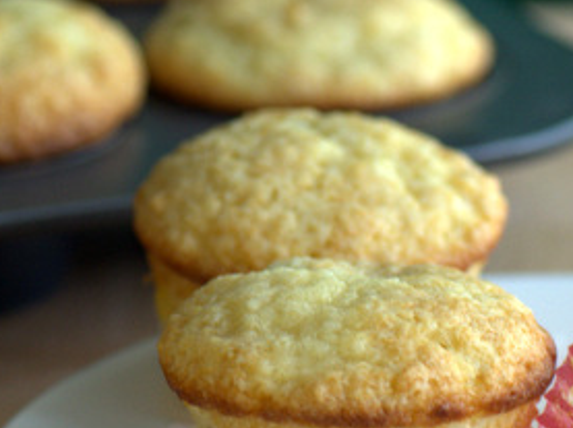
**Question:** What's the distance from my viewpoint to the muffin top at pixel (x=354, y=346)?
**Answer:** Its depth is about 429 millimetres.

**Question:** What's the distance from my viewpoint to the muffin at pixel (x=358, y=416)?
**Answer:** Its depth is about 425 millimetres.

**Question:** What's the distance from my viewpoint to pixel (x=350, y=286)?
**Answer:** Its depth is about 448 millimetres.

**Question:** What's the distance from my viewpoint to pixel (x=58, y=356)?
**Answer:** Its depth is about 561 millimetres.

**Question:** What's the distance from my viewpoint to pixel (x=46, y=42)?
**Answer:** Its depth is about 589 millimetres.

**Question:** What's the distance from my viewpoint to pixel (x=485, y=406)?
**Answer:** Its depth is about 435 millimetres.

